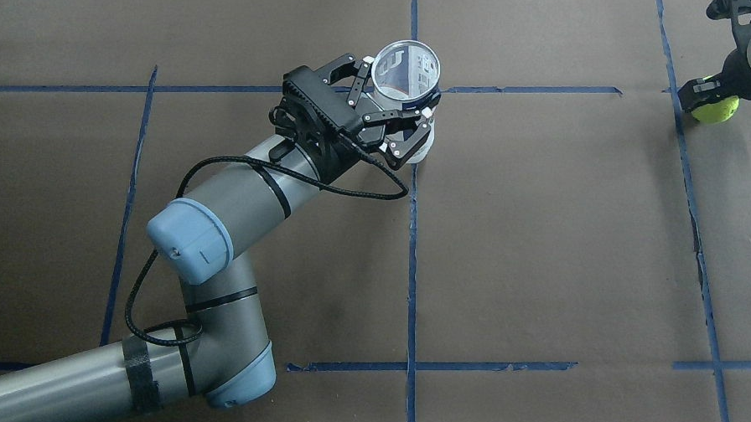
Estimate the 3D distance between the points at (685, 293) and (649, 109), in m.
0.276
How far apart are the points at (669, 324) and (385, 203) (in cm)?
41.4
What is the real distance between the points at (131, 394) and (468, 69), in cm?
61.3
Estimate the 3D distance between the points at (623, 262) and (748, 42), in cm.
32.1
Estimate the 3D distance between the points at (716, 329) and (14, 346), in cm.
91.6
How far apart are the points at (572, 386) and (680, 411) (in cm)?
13.5
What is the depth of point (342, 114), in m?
0.530
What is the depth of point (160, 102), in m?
0.887
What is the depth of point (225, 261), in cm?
53.4
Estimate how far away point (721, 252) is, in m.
0.813
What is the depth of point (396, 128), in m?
0.654
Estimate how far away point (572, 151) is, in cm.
86.5
